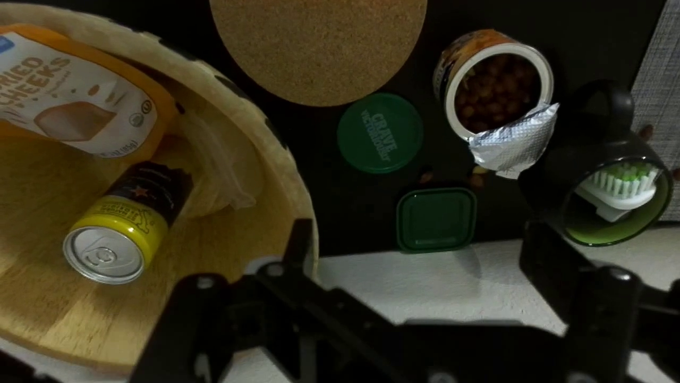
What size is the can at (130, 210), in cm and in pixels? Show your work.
True size ≈ 10.1 cm
Edge pixels: (90, 279), (159, 164)
Apparent size = √((159 - 90)² + (279 - 164)²) = 134 px
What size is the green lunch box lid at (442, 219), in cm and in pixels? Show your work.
True size ≈ 9.1 cm
Edge pixels: (396, 222), (475, 218)
Apparent size = √((475 - 396)² + (222 - 218)²) = 79 px
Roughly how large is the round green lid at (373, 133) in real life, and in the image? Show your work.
True size ≈ 8.6 cm
Edge pixels: (337, 133), (422, 133)
Apparent size = 422 - 337 = 85 px
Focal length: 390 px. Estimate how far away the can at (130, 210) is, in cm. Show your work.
Depth = focal length × true size / apparent size = 390 × 10.1 / 134 = 29.4 cm
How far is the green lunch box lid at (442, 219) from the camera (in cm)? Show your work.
Depth = focal length × true size / apparent size = 390 × 9.1 / 79 = 44.9 cm
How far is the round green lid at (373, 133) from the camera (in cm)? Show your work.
Depth = focal length × true size / apparent size = 390 × 8.6 / 85 = 39.5 cm
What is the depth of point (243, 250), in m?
0.38
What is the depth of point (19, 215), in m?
0.35
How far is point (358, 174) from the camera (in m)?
0.42
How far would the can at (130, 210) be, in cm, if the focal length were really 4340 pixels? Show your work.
Depth = focal length × true size / apparent size = 4340 × 10.1 / 134 = 327.1 cm
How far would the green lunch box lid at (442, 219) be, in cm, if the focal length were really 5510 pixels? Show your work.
Depth = focal length × true size / apparent size = 5510 × 9.1 / 79 = 634.7 cm
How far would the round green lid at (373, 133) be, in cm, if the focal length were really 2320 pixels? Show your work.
Depth = focal length × true size / apparent size = 2320 × 8.6 / 85 = 234.7 cm
